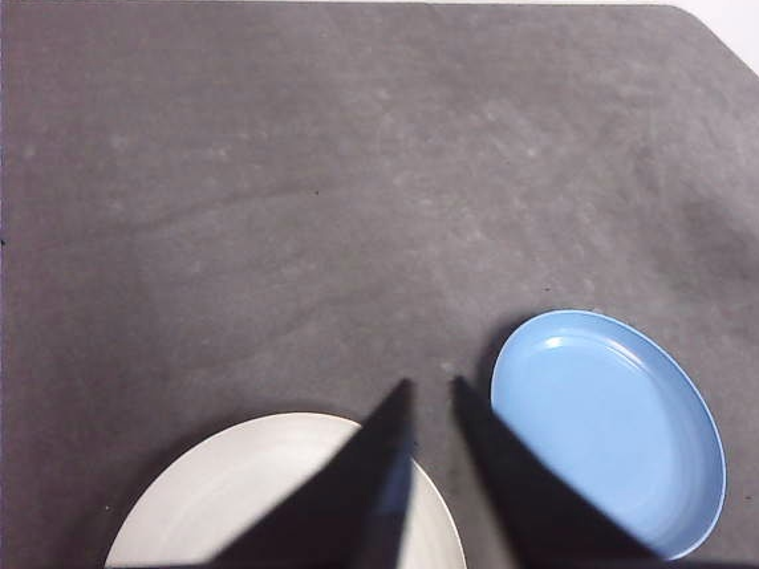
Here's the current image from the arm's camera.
Question: Side offset from my fingertips to the blue plate at (588, 390)?
[a] left: 12.7 cm
[b] right: 12.7 cm
Answer: [b]

Question: In this camera frame, is the white plate at (214, 492) above or below where the gripper is pointing, i.e. should it move up or down?
[a] up
[b] down
Answer: [b]

Question: You're trying to reach the white plate at (214, 492). Move left or right?
[a] left
[b] right
Answer: [a]

Question: After going 74 cm forward, am I still short of the blue plate at (588, 390)?
[a] Yes
[b] No
Answer: [b]

Question: Still short of the white plate at (214, 492) after the jaws advance 44 cm straight ahead?
[a] No
[b] Yes
Answer: [a]

